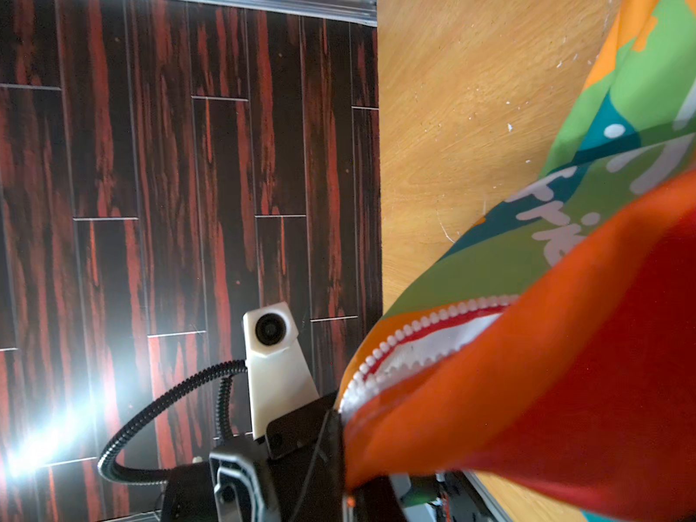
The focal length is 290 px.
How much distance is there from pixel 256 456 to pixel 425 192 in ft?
1.188

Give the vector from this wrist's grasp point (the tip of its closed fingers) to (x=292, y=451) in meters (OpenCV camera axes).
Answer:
(-0.029, 0.052, 0.072)

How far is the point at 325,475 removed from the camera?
2.65 inches

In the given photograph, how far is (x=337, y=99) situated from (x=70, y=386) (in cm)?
78.9

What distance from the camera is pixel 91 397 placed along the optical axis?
0.588 m

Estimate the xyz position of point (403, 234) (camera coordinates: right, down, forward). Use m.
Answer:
(0.096, -0.043, 0.509)

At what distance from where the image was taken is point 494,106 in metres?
0.279

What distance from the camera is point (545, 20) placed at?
0.222 m

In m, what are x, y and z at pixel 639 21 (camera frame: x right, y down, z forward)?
(0.137, -0.106, 0.138)

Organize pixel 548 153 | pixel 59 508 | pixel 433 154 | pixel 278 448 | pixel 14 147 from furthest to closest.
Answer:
pixel 59 508, pixel 14 147, pixel 433 154, pixel 548 153, pixel 278 448

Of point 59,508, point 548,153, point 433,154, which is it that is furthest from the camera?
point 59,508

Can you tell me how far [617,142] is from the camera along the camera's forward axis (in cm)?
15.0

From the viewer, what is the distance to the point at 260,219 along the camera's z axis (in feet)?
2.095

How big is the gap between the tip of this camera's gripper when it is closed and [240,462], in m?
0.111

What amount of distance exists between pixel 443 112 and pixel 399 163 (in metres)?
0.149

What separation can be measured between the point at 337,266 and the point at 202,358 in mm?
349

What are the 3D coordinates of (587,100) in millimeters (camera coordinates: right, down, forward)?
(146, -92, 178)

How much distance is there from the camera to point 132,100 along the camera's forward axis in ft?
1.866

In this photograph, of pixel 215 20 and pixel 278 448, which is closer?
pixel 278 448

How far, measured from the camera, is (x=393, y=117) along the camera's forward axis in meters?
0.522

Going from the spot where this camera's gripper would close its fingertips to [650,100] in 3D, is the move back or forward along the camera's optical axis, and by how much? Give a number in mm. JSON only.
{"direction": "forward", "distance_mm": 36}

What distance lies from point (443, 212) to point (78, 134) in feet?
2.259

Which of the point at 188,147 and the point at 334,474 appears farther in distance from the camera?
the point at 188,147

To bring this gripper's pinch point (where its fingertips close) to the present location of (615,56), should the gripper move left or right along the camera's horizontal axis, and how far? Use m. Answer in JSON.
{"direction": "right", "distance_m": 0.145}

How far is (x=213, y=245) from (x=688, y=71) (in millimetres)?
658

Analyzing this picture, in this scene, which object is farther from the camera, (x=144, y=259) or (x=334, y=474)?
(x=144, y=259)

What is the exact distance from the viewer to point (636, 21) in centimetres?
14.0
